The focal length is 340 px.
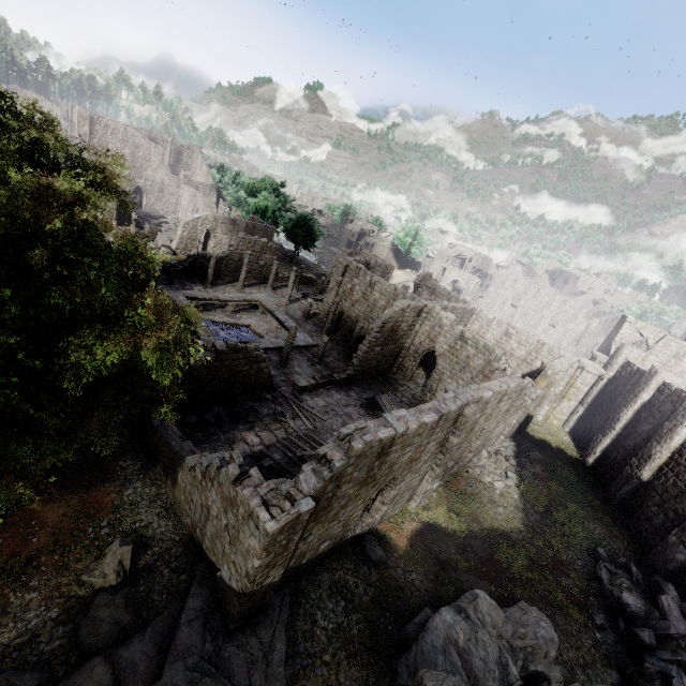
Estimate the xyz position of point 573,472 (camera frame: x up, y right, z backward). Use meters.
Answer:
(-9.20, 16.46, -24.44)

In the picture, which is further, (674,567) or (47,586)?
(674,567)

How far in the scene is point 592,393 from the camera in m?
28.7

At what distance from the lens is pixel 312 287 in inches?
1769

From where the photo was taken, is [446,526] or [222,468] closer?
[222,468]

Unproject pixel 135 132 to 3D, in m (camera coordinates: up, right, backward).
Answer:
(31.24, -30.76, -50.88)

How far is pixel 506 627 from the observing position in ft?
37.0

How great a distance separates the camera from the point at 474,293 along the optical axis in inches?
3056

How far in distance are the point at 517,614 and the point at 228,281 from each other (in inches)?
1357

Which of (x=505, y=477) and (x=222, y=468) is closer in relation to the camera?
(x=222, y=468)

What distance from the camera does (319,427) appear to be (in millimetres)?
20594

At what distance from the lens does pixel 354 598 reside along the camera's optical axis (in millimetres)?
12523

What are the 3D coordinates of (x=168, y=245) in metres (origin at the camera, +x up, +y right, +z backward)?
(12.35, -22.17, -43.66)

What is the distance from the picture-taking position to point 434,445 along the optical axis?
14383 mm

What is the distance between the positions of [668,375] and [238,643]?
92.2ft

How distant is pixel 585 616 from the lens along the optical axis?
14.4 m

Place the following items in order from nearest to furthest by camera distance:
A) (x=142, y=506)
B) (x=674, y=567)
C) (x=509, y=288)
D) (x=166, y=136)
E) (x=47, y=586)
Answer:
(x=47, y=586) → (x=142, y=506) → (x=674, y=567) → (x=166, y=136) → (x=509, y=288)

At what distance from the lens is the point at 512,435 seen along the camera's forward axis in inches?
1054

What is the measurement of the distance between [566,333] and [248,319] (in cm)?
5844

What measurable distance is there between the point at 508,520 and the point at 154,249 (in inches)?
1760

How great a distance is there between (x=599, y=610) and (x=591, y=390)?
18979 mm

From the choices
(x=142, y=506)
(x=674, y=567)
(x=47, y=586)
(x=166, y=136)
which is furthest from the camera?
(x=166, y=136)

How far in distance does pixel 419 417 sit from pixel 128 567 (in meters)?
10.8
